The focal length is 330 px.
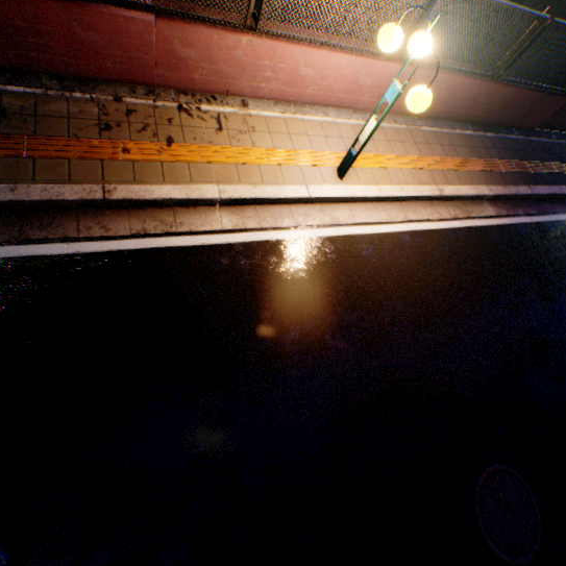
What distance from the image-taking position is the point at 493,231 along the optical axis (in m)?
6.42

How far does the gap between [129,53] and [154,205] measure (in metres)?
2.08

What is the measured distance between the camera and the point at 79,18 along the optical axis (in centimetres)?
392

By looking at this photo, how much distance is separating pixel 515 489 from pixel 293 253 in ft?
14.2

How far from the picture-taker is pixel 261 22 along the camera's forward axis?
14.3 ft

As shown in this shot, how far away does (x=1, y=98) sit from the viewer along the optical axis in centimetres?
418

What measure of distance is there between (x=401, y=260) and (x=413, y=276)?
327 millimetres

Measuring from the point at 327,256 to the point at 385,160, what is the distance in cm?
243

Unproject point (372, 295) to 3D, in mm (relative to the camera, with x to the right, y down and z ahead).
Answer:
(1353, 178, 4939)

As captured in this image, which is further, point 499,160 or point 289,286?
point 499,160

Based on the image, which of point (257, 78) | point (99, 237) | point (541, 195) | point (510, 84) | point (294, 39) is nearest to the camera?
point (99, 237)

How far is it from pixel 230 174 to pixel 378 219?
8.43ft

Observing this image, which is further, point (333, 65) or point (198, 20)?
point (333, 65)

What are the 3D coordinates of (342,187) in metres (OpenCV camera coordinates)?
(0.99, -1.58, 5.35)

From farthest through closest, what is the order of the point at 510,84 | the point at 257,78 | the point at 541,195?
the point at 541,195, the point at 510,84, the point at 257,78

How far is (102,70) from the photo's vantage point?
178 inches

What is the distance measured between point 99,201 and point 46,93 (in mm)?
1774

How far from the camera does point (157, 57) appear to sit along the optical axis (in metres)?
4.52

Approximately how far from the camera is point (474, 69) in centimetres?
636

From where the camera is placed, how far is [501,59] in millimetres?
5794

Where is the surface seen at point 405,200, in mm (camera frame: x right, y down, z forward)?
(2250, -1506, 5900)

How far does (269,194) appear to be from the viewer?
484 centimetres
